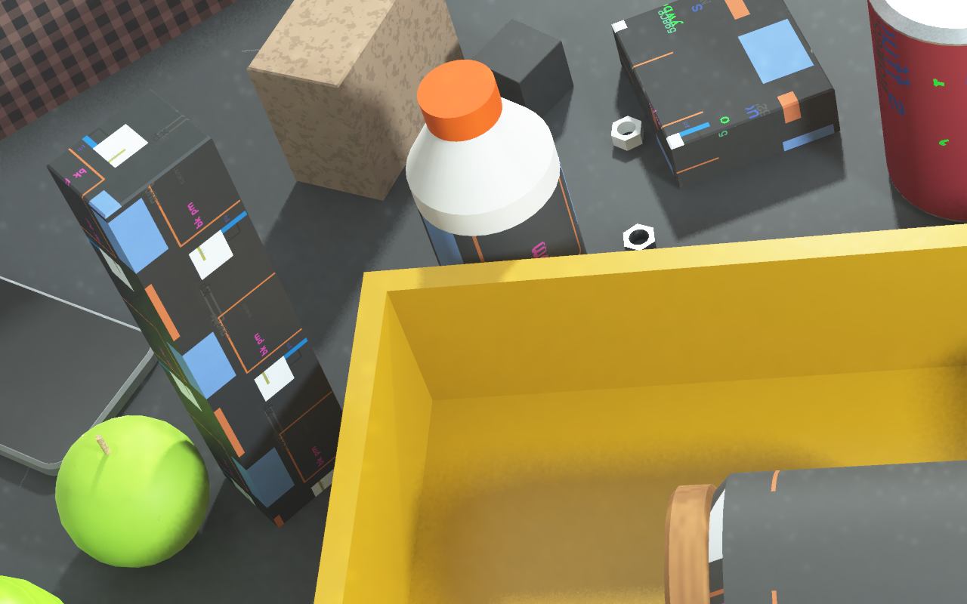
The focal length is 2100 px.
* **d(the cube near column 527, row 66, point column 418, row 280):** 0.162 metres.
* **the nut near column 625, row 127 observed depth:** 0.923 metres.
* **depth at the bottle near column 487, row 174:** 0.791 metres.
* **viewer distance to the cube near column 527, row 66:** 0.923 metres.
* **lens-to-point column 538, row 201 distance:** 0.804 metres.
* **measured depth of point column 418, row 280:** 0.799 metres.
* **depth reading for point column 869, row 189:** 0.874 metres.
